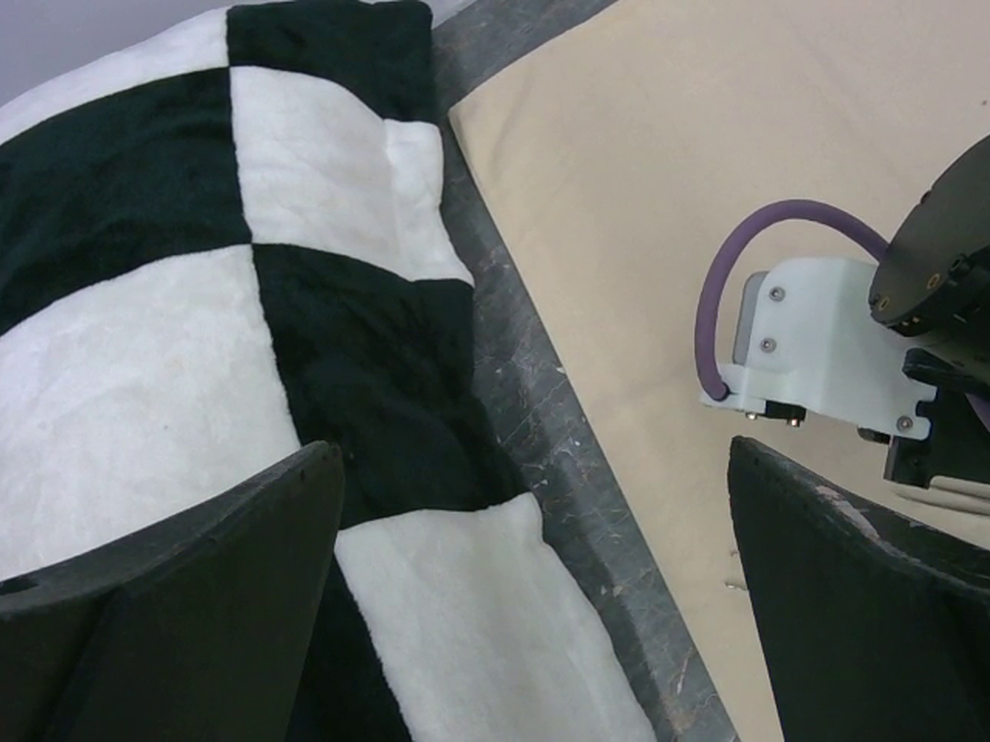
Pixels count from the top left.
Which way should I jog the tool to line it up with the beige cloth at x=701, y=108, left or right?
Right.
What's the range from the camera to the beige cloth at x=701, y=108? Round it.
46 cm.
